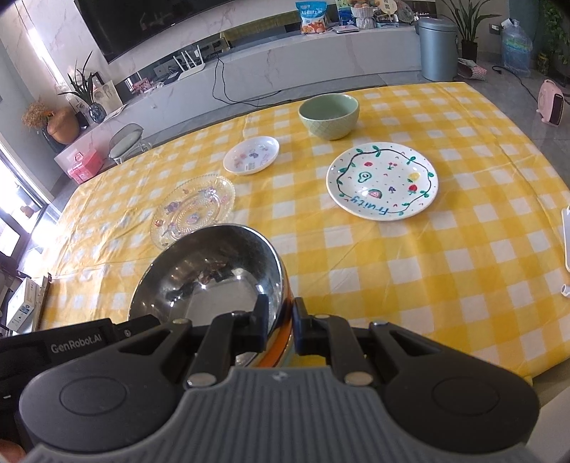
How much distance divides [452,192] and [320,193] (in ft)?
0.578

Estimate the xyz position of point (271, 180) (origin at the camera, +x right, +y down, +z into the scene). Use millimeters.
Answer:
(-14, -88, 386)

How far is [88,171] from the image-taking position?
165.2 centimetres

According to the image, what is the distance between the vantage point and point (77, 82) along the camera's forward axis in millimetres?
1381

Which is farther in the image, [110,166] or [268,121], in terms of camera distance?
[110,166]

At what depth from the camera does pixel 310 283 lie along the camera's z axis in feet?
0.896

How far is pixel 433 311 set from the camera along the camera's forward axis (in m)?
0.217

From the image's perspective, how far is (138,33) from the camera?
1.201 meters

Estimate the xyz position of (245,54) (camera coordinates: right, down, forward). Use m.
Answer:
(-0.223, -1.147, 1.350)

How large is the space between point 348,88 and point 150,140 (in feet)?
4.512

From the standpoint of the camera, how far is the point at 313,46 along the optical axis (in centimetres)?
127.8

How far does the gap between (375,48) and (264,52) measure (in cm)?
68.4

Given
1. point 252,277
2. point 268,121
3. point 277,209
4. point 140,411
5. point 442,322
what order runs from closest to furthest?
point 140,411 < point 252,277 < point 442,322 < point 277,209 < point 268,121

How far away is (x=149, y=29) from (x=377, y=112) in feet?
5.767

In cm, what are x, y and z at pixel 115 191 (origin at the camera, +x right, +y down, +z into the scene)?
(-39.2, -11.5, 53.7)

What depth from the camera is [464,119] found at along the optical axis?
1.178 ft

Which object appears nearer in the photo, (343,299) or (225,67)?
(343,299)

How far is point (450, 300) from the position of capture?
0.712 feet

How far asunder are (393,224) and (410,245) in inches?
1.30

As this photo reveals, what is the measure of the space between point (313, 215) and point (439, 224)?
0.504 ft

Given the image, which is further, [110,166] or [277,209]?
[110,166]

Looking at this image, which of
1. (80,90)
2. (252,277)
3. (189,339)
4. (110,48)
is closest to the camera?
(189,339)

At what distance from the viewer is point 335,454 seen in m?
0.034
